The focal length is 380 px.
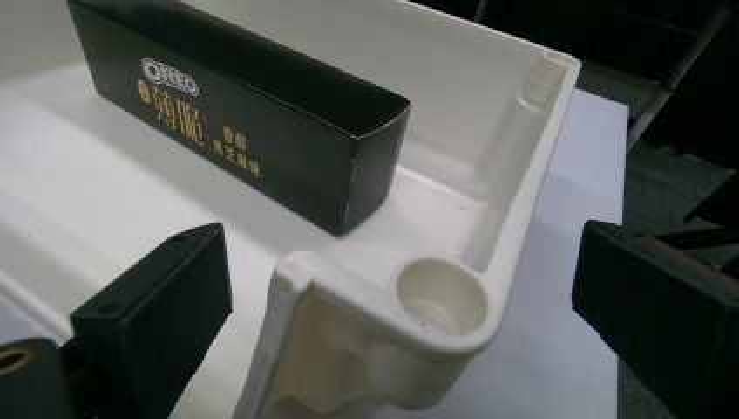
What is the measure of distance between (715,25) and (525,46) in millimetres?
1738

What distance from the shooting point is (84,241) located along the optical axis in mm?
156

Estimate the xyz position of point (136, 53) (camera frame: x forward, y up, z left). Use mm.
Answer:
(189, 78, 116)

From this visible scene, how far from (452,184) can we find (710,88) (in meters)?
2.218

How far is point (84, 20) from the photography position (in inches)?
7.84

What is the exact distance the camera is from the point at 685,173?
73.12 inches

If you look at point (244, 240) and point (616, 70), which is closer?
point (244, 240)

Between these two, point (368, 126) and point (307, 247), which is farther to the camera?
point (307, 247)

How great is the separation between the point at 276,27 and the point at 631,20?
1754 millimetres

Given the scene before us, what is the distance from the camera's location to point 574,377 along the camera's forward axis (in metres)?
0.151

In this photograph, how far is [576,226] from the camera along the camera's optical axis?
225mm

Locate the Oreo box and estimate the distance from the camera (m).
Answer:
[236,123], 0.175 m

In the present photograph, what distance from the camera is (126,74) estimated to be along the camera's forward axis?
0.668 feet

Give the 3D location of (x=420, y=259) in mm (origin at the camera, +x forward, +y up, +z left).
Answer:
(68, -9, -9)

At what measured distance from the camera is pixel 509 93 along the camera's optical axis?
0.689 ft

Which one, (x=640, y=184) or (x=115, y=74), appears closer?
(x=115, y=74)

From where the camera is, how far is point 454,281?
2.69 inches

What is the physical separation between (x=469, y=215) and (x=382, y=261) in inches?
2.55
